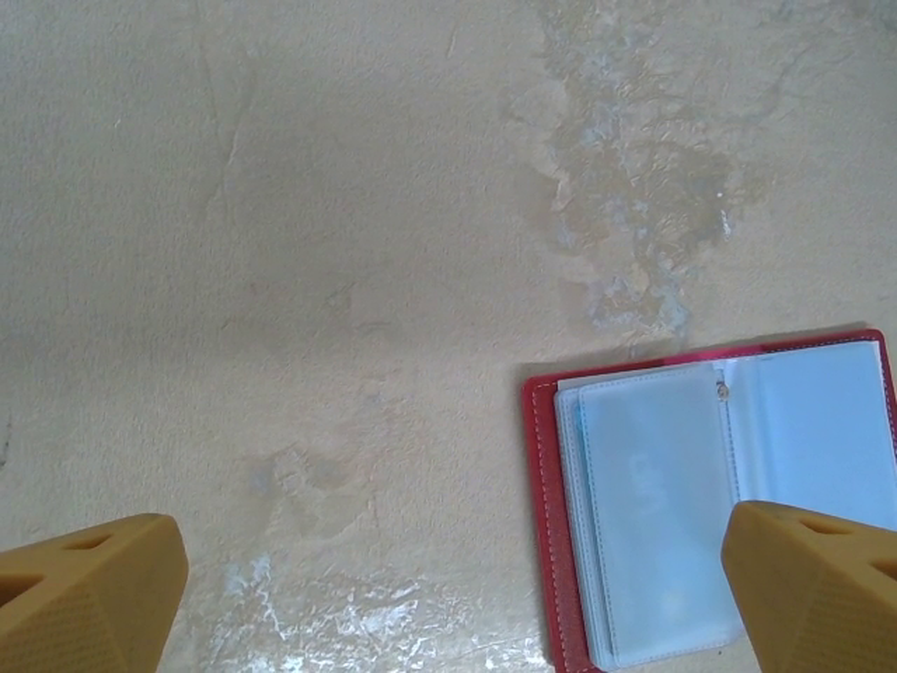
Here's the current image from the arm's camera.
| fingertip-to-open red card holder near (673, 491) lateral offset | 8 centimeters to the right |
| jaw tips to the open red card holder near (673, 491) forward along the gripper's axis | 8 centimeters |
